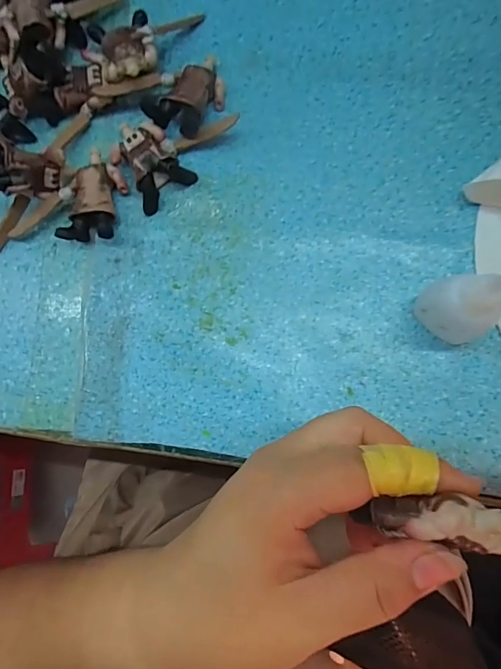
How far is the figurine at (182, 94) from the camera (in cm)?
25.8
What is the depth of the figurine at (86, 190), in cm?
25.5
